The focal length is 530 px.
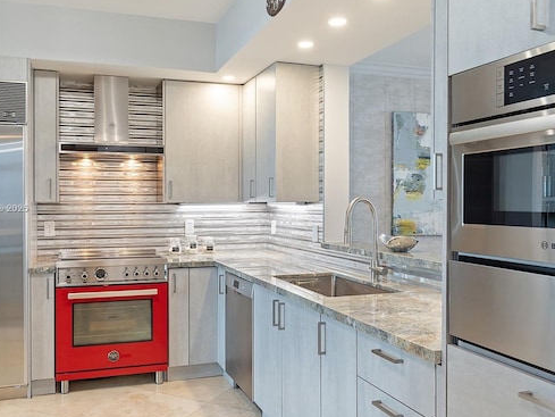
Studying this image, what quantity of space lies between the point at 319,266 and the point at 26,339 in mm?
2050

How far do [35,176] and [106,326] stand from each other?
1.21 metres

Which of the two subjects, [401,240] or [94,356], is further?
[94,356]

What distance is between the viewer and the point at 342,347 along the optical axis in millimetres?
2161

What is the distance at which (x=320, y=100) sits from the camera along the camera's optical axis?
150 inches

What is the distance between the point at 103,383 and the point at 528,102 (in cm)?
347

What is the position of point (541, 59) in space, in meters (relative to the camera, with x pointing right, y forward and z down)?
(0.60, 1.25, -0.34)

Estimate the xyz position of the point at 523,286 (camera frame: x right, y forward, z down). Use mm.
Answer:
(585, 1299, 186)

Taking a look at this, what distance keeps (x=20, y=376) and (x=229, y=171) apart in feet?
7.02

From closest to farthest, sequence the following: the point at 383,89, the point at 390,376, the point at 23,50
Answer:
the point at 390,376
the point at 23,50
the point at 383,89

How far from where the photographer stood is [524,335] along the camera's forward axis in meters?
1.29

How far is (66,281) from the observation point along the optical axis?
3581 millimetres

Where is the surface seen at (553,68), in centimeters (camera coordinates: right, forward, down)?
(61, 122, -31)

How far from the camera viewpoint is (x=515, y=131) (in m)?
1.31

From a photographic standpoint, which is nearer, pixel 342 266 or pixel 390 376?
pixel 390 376

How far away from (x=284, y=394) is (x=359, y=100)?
10.2 feet

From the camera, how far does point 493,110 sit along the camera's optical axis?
4.57 feet

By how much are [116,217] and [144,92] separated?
1.06m

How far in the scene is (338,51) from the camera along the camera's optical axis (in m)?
3.49

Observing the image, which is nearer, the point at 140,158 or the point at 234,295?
the point at 234,295

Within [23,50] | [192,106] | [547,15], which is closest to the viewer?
[547,15]

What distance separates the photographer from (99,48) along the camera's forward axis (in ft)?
12.1

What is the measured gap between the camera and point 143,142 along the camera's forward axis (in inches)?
168
